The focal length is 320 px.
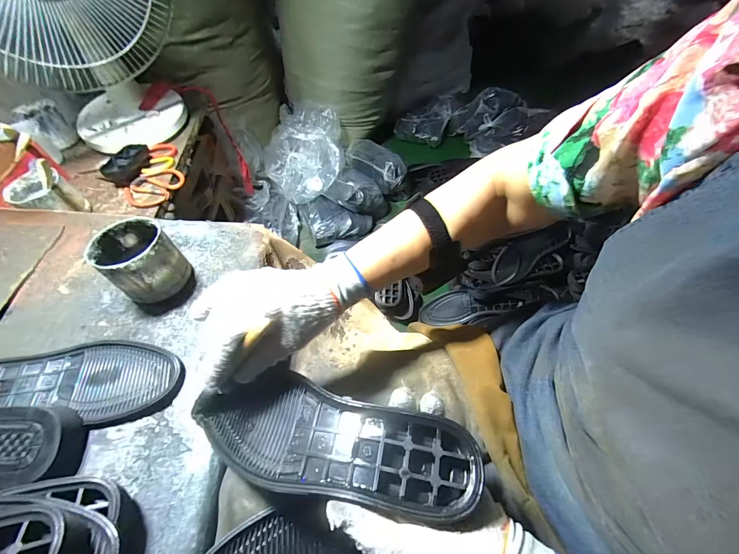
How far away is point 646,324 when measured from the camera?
186 millimetres

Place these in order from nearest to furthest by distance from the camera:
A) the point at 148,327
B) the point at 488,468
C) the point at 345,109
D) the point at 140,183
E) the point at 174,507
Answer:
1. the point at 174,507
2. the point at 488,468
3. the point at 148,327
4. the point at 140,183
5. the point at 345,109

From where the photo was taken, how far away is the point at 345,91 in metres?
1.233

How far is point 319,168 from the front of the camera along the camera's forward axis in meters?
1.202

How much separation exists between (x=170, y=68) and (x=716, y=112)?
52.34 inches

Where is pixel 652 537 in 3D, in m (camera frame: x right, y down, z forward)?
(0.181, 0.167, 0.203)

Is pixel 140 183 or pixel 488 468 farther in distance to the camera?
pixel 140 183

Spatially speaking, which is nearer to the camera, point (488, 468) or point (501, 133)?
point (488, 468)

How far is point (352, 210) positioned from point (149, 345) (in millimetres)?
864

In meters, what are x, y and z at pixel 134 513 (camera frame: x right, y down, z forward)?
(-0.229, 0.231, 0.309)

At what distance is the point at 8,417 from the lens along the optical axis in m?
0.329

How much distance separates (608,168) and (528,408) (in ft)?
0.784

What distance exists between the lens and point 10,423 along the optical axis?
0.328 meters

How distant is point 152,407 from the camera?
0.368m

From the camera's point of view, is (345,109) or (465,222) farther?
(345,109)

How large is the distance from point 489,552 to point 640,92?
335mm

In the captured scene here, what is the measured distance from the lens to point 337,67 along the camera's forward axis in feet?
3.783

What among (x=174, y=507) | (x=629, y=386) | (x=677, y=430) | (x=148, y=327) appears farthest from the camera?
(x=148, y=327)

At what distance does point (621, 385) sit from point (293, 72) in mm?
1539

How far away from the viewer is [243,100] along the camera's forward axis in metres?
1.255

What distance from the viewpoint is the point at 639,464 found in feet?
0.633

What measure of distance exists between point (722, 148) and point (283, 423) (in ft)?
1.232

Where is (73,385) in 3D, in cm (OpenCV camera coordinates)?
(-35.9, 13.2, 38.5)
